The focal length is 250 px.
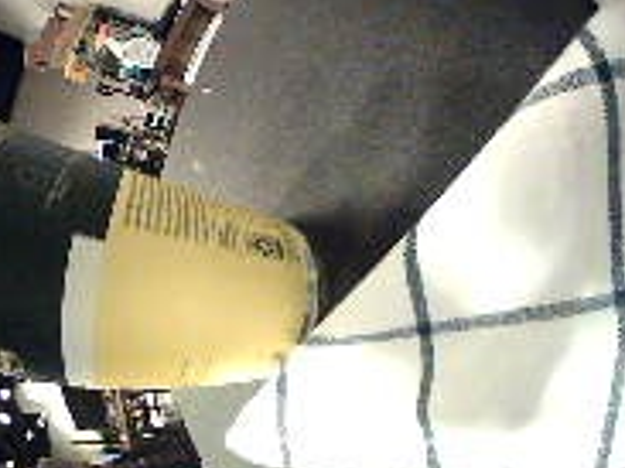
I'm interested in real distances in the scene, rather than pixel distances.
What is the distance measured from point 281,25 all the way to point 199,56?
0.844 metres

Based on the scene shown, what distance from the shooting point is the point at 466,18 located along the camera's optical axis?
0.235ft

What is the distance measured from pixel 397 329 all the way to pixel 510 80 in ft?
0.296

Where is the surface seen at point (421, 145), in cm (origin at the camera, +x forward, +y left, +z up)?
(8.5, -4.0, 3.3)

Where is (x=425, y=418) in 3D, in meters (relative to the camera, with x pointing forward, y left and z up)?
(0.060, -0.031, -0.055)

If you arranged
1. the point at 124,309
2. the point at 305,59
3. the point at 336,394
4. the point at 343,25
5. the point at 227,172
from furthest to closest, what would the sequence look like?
the point at 227,172
the point at 305,59
the point at 343,25
the point at 336,394
the point at 124,309

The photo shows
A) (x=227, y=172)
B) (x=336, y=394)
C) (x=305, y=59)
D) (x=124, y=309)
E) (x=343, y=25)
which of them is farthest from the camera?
(x=227, y=172)

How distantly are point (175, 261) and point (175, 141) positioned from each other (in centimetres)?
43.2

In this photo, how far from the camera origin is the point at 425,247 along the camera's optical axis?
6.3 cm

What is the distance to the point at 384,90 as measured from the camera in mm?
100

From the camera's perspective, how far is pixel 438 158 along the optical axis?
0.079m

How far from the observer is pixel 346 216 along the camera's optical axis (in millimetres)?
107

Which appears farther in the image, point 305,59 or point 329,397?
point 305,59

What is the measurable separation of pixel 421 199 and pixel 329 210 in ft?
0.146

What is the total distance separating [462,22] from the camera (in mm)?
73

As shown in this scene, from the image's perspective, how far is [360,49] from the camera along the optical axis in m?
0.114

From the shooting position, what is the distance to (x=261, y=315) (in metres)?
0.083

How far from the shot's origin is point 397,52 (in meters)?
0.096

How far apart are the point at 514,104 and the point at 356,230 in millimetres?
75

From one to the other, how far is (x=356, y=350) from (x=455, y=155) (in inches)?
2.86

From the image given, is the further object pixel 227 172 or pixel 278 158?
pixel 227 172

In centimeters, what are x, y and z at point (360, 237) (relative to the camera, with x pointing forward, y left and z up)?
(10.0, -1.9, -0.1)
